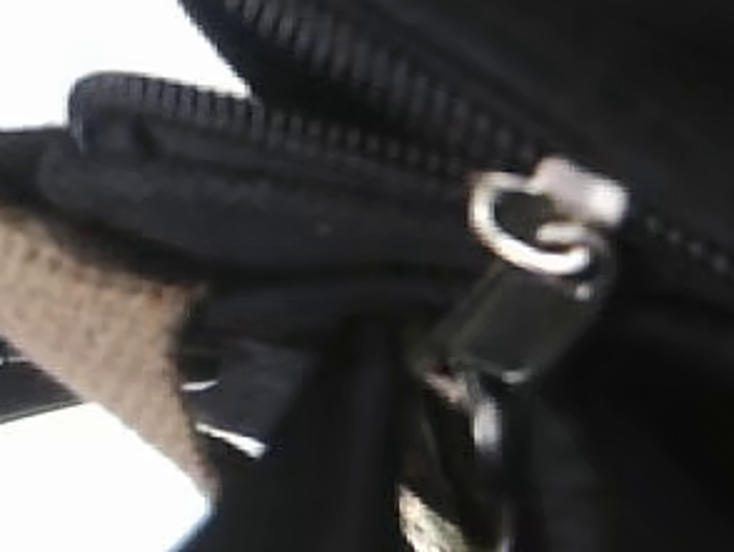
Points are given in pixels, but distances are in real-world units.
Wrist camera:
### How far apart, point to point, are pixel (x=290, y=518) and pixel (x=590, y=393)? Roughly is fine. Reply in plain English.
It's about 3 cm.

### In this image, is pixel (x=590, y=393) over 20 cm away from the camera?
nope

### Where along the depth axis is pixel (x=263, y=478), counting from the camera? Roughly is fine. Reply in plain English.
Depth: 9 cm.

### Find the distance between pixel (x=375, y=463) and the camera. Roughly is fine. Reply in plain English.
It's 9 cm away.

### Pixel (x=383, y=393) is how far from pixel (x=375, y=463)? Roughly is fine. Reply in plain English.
Just about 1 cm.

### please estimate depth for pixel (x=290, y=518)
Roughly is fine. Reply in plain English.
Approximately 8 cm.

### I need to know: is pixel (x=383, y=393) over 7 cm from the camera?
yep

